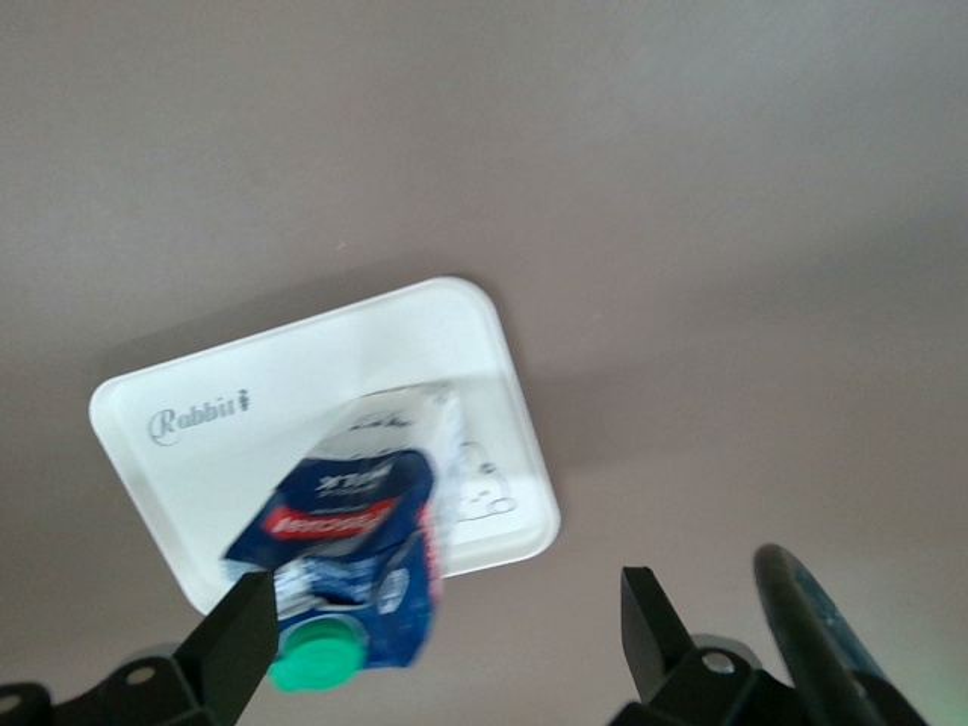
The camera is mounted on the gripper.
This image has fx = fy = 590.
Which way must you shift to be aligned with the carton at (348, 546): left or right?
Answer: left
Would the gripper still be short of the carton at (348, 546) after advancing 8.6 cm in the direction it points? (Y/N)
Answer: N
